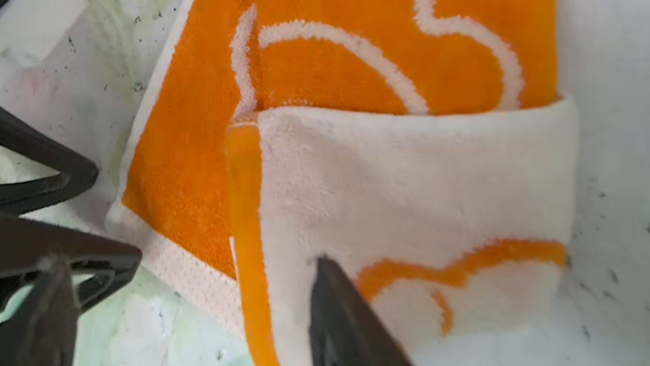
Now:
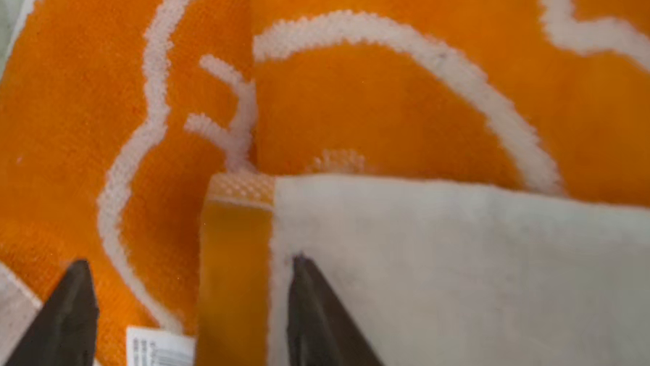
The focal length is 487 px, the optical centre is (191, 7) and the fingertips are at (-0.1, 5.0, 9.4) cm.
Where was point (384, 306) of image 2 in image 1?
[322, 187]
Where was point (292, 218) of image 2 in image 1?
[269, 134]
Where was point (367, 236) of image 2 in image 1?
[310, 142]
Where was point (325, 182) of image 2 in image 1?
[287, 116]
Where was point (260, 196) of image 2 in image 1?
[252, 126]
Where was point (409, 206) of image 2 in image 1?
[335, 127]
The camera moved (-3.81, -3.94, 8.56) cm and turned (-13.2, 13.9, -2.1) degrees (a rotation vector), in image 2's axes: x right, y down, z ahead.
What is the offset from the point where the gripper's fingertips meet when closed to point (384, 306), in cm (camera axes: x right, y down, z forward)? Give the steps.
In image 1: (322, 187)
Lens distortion: small
With the camera's turn undone = (322, 187) rotated by (13.2, -13.9, 2.1) degrees = (193, 66)
Shift in y = 66 - 306 = -240 px
Pixels from centre = 66 - 7 = 59 px
Depth = (focal length * move down - pixels from centre * move ahead) / shift = (487 * (-3.94) - 59 * 8.56) / (-240) = (-1918.78 - 505.04) / (-240) = -2423.82 / (-240) = 10.1 cm
Right of the camera ≈ 4.0 cm
Down from the camera ≈ 5.8 cm
From the fingertips = (right, down, depth) - fingertips = (4.0, 5.8, 10.1) - (-0.1, 5.0, 9.4) = (4.1, 0.8, 0.7) cm
If I closed now, would that point be between the fingertips? maybe
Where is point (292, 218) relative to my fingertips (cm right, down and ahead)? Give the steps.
In image 1: (269, 134)
Lens distortion: small
With the camera's turn undone = (269, 134) rotated by (13.2, -13.9, 2.1) degrees = (147, 19)
Shift in y = 19 - 218 = -199 px
Pixels from centre = 19 - 7 = 12 px
Depth = (focal length * move down - pixels from centre * move ahead) / shift = (487 * (-3.94) - 12 * 8.56) / (-199) = (-1918.78 - 102.72) / (-199) = -2021.5 / (-199) = 10.2 cm
Right of the camera ≈ 2.1 cm
Down from the camera ≈ 4.1 cm
From the fingertips = (right, down, depth) - fingertips = (2.1, 4.1, 10.2) - (-0.1, 5.0, 9.4) = (2.2, -0.9, 0.8) cm
If I closed now, would that point be between the fingertips? maybe
